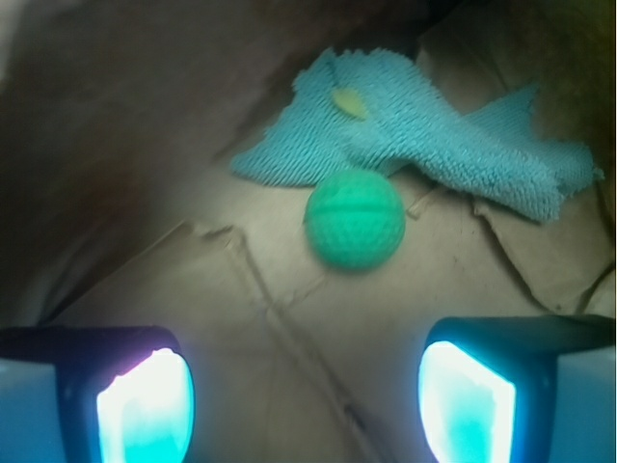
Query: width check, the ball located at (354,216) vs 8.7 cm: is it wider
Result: no
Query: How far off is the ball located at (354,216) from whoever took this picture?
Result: 11.8 cm
